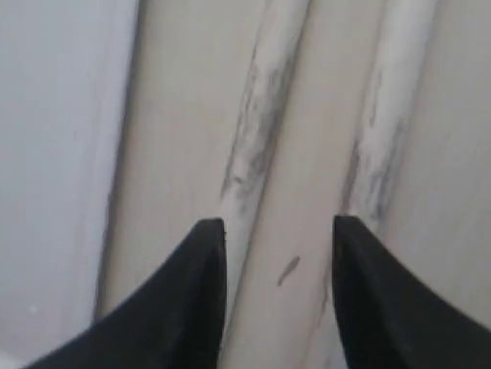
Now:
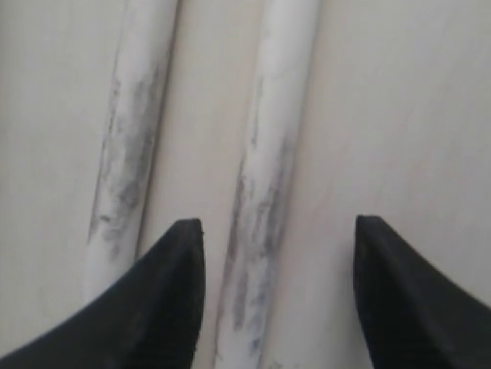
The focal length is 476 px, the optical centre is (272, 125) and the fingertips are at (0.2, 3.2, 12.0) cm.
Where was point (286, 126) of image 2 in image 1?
[401, 110]
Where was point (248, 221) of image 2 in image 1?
[362, 188]
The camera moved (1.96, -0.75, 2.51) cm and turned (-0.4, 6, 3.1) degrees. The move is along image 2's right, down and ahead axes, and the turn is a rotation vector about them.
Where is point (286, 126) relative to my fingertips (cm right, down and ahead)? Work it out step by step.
Same point in image 1: (401, 110)
Lens distortion: small
With the camera's turn undone = (401, 110) rotated by (0.4, -6, -3.1) degrees = (348, 102)
Parallax in x = 348 - 286 = 62 px
Pixels from centre = 348 - 272 = 76 px
Depth = (focal length * move right - pixels from centre * move ahead) / parallax = (476 * 1.96 - 76 * 2.51) / 62 = (932.96 - 190.76) / 62 = 742.2 / 62 = 12.0 cm
Right of the camera = (x - centre x) * depth / focal length = (286 - 272) * 12.0 / 476 = 0.4 cm
Down from the camera = (y - centre y) * depth / focal length = (126 - 125) * 12.0 / 476 = 0.0 cm
Offset = (right, down, depth) - fingertips = (0.4, 0.0, 12.0) - (0.2, 3.2, 12.0) = (0.2, -3.2, 0.0) cm
Between the fingers? no
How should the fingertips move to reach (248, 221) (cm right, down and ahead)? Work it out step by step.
Same point in image 1: (362, 188)
Lens distortion: small
With the camera's turn undone = (362, 188) rotated by (0.4, -6, -3.1) degrees = (314, 180)
Parallax in x = 314 - 248 = 66 px
Pixels from centre = 314 - 272 = 42 px
Depth = (focal length * move right - pixels from centre * move ahead) / parallax = (476 * 1.96 - 42 * 2.51) / 66 = (932.96 - 105.42) / 66 = 827.54 / 66 = 12.5 cm
Right of the camera = (x - centre x) * depth / focal length = (248 - 272) * 12.5 / 476 = -0.6 cm
Down from the camera = (y - centre y) * depth / focal length = (221 - 125) * 12.5 / 476 = 2.5 cm
Offset = (right, down, depth) - fingertips = (-0.6, 2.5, 12.5) - (0.2, 3.2, 12.0) = (-0.8, -0.7, 0.5) cm
Between the fingers? maybe
